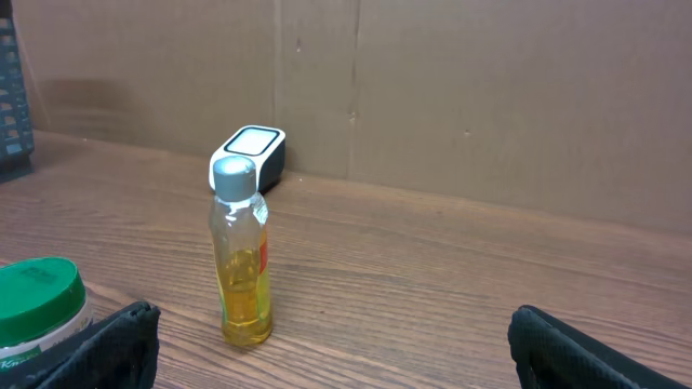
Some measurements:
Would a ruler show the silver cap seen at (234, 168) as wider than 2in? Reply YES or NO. NO
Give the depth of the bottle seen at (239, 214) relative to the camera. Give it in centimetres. 26.3cm
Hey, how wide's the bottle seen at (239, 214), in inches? 1.6in
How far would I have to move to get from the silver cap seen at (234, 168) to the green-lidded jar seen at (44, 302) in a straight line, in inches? 5.9in
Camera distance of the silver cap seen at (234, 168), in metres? 0.254m
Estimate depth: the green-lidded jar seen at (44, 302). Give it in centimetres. 23.0cm
